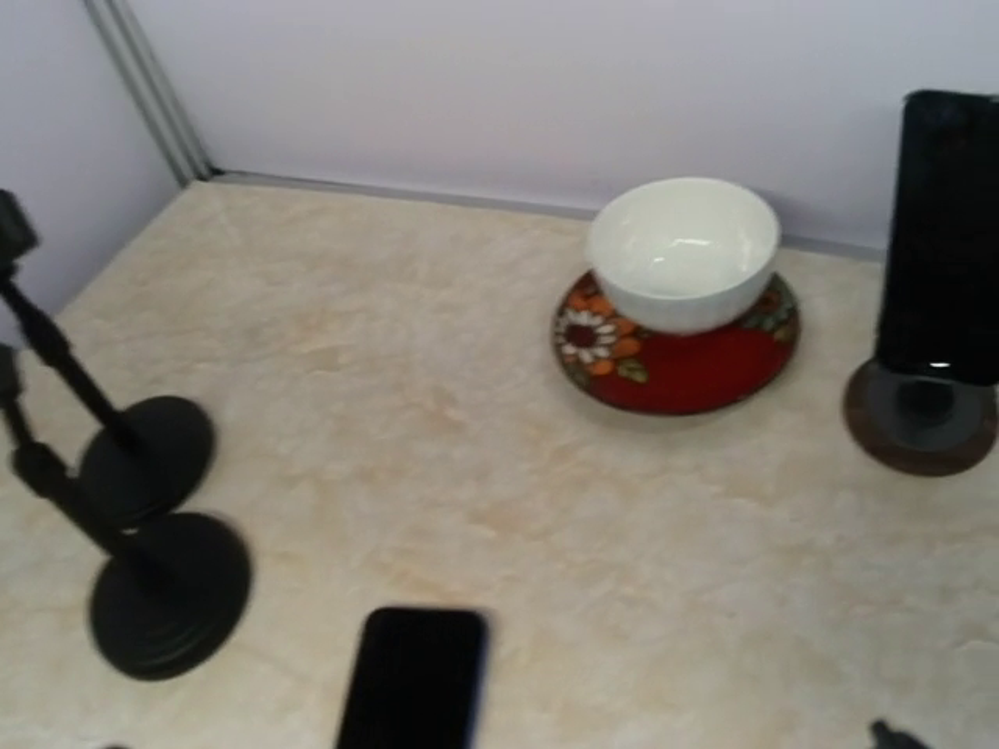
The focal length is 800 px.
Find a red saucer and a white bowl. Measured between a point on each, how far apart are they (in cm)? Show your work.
Red saucer: at (640, 370), depth: about 50.2 cm
White bowl: at (681, 250), depth: about 52.2 cm
Gap in the image plane: about 8.7 cm
Depth gap = 52.2 - 50.2 = 2.0 cm
Distance = sqrt(gap in the image plane^2 + depth gap^2) = sqrt(8.7^2 + 2.0^2) = 8.9 cm
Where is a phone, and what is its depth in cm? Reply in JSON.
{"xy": [422, 656], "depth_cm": 40.2}
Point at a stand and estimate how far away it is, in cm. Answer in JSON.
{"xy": [172, 589], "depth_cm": 45.2}
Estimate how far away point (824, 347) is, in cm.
49.0
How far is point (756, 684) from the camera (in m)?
0.361
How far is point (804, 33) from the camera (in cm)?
46.4
